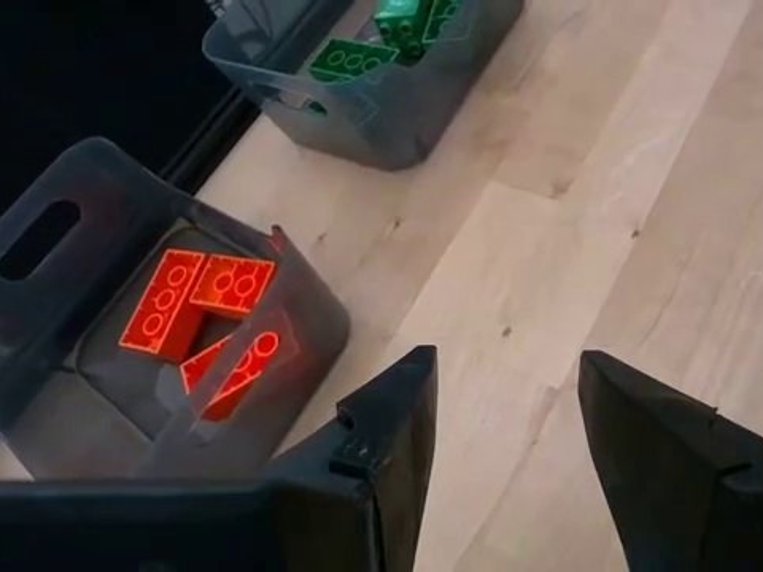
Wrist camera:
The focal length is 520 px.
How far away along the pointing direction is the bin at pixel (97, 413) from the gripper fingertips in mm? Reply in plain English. The bin at pixel (97, 413): 165 millimeters.
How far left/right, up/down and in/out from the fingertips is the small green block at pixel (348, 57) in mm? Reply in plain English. Move the gripper 87 millimeters left, 86 millimeters up and 286 millimeters forward.
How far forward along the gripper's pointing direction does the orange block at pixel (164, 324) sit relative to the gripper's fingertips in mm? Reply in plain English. Still 170 millimeters.
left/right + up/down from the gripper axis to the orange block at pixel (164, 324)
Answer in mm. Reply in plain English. To line the gripper up with the orange block at pixel (164, 324) in its own frame, it should move 179 millimeters left and 62 millimeters down.
